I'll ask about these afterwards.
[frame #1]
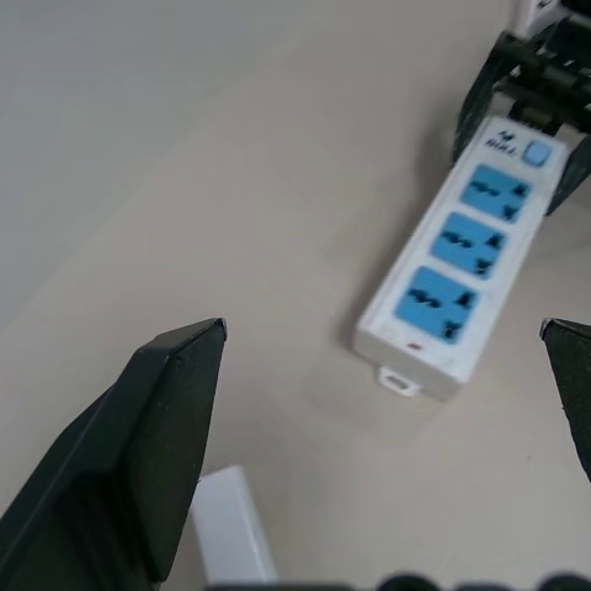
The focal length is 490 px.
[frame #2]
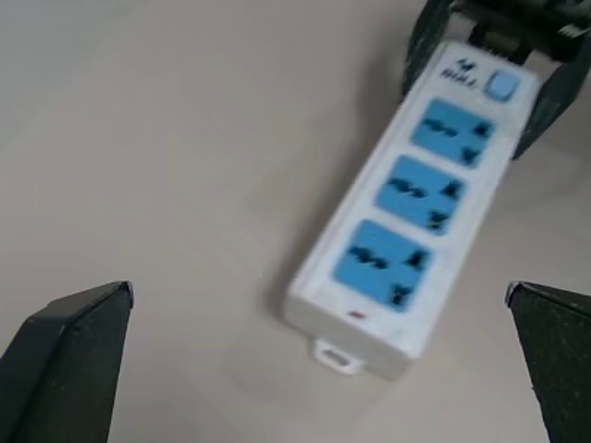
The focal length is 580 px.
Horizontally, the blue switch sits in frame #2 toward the right.
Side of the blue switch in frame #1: right.
